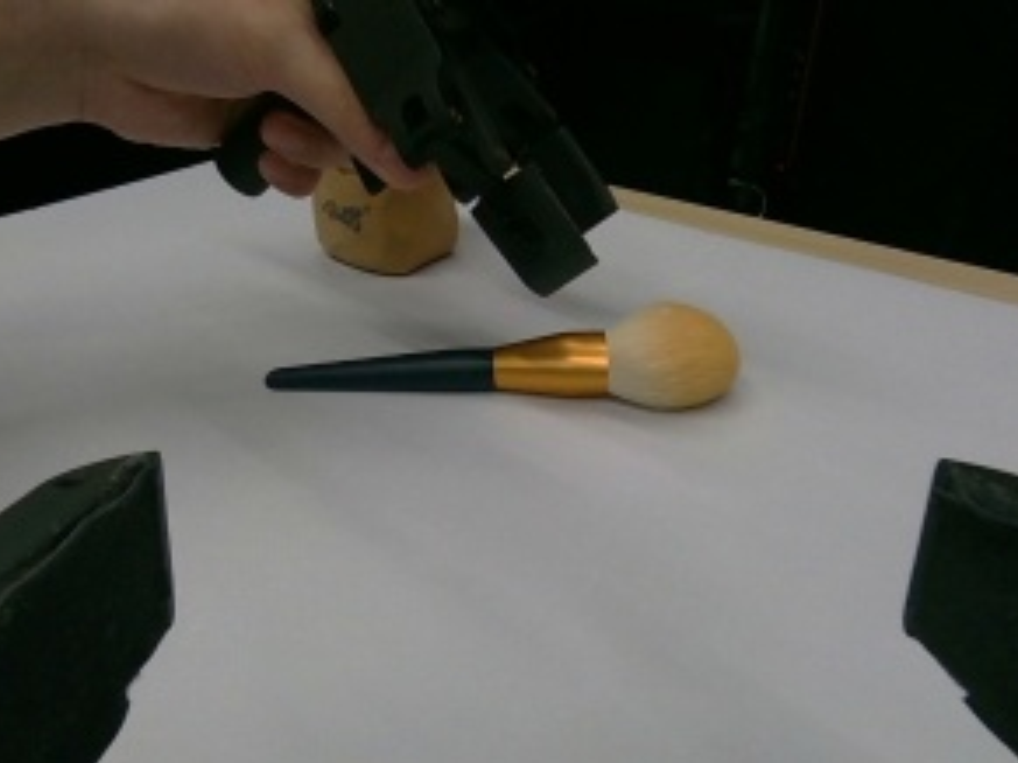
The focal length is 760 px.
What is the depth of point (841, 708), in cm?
19.1
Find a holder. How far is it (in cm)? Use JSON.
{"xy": [386, 229], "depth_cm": 41.3}
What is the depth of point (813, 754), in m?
0.18
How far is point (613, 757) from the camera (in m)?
0.18
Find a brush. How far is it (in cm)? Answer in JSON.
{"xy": [509, 369], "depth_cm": 31.2}
